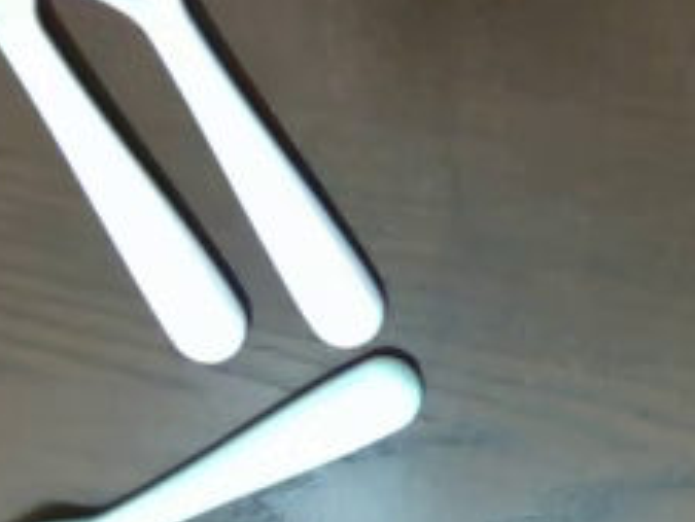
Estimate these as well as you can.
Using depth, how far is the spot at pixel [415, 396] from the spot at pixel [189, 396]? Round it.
Approximately 7cm.
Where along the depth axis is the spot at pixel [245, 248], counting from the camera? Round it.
Approximately 30cm.
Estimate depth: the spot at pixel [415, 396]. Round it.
Approximately 30cm.
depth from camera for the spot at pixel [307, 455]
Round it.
Approximately 30cm.
